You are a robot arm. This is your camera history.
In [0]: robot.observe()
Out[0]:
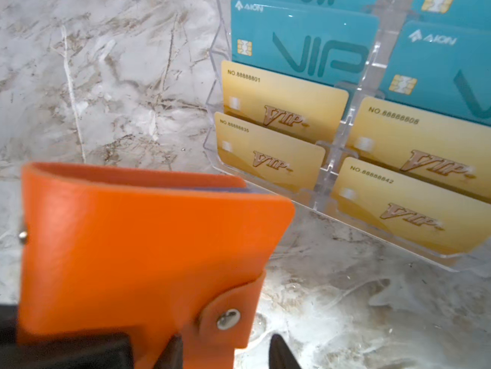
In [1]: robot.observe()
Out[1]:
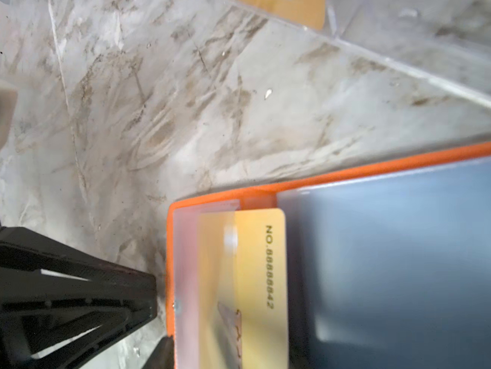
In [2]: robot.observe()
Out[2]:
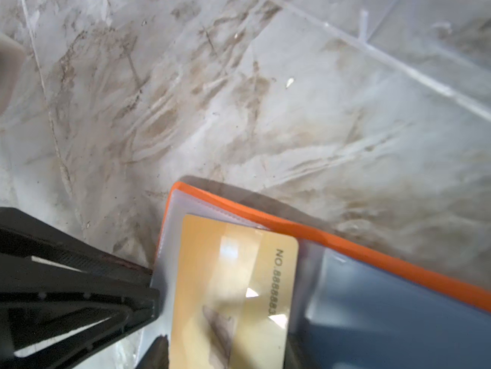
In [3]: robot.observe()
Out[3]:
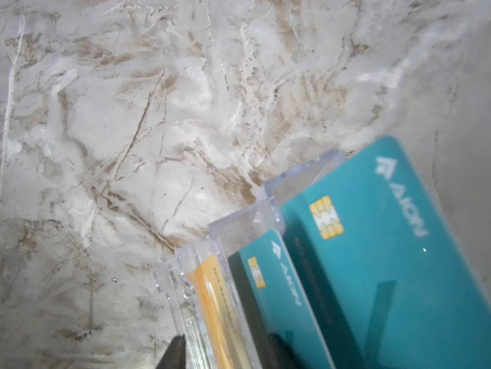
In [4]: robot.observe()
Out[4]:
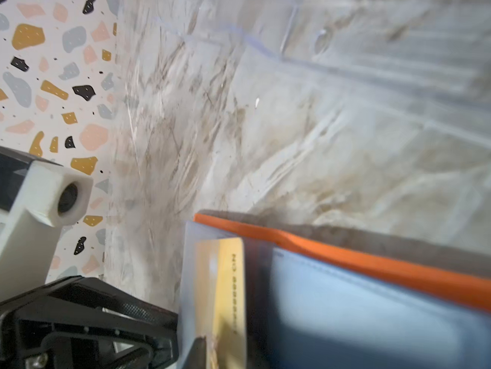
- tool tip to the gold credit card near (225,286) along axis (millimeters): 9
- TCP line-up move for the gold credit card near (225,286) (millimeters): right by 1, up by 20
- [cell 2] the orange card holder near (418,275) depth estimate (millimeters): 79
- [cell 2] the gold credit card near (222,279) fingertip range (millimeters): 24
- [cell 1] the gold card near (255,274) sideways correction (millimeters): right by 11
